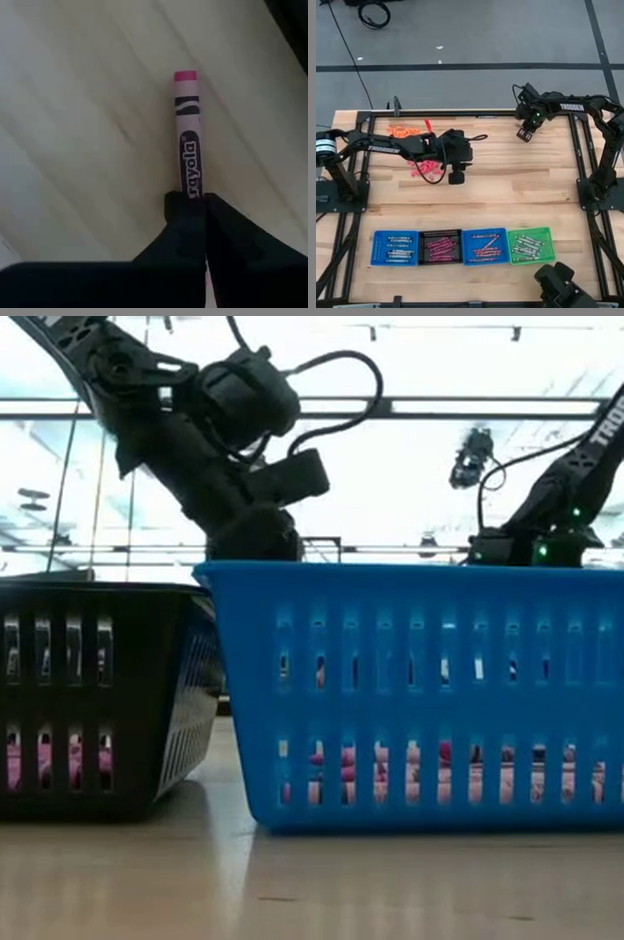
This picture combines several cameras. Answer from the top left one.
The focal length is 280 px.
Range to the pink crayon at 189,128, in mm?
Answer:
93 mm.
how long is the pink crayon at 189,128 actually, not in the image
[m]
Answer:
0.043 m.
